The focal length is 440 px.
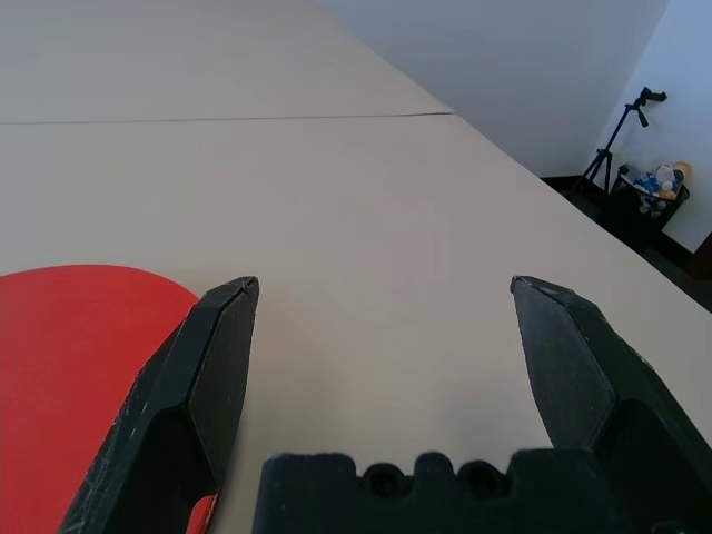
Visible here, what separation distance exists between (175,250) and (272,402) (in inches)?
3.97

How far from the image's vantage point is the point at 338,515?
5.5cm

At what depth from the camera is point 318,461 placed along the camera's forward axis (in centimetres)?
6.2

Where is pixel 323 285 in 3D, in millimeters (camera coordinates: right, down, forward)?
(-12, 9, 204)

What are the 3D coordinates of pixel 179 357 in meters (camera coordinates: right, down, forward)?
(-0.032, 0.017, 0.082)

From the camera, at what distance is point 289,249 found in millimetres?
223

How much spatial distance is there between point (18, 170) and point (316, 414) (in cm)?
24.3

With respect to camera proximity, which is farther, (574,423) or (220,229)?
(220,229)

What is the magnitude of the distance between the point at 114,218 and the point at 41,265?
4.4cm

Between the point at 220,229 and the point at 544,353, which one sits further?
the point at 220,229

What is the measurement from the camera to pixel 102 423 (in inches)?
5.48

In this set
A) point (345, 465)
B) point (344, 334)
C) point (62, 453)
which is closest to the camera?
point (345, 465)

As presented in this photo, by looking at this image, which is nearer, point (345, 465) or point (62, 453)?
point (345, 465)

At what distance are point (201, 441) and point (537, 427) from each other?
124mm

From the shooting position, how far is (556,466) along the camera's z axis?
6.0 cm

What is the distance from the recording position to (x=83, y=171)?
267 millimetres

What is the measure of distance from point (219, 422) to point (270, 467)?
31 mm

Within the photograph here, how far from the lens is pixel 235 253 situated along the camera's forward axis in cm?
21.8

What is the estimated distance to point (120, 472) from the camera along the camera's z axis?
0.063 meters

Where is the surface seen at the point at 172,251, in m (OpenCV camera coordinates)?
(-0.087, -0.007, 0.215)

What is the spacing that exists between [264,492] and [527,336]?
0.260 ft

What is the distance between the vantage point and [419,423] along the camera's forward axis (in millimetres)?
153

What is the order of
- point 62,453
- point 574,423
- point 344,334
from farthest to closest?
1. point 344,334
2. point 62,453
3. point 574,423
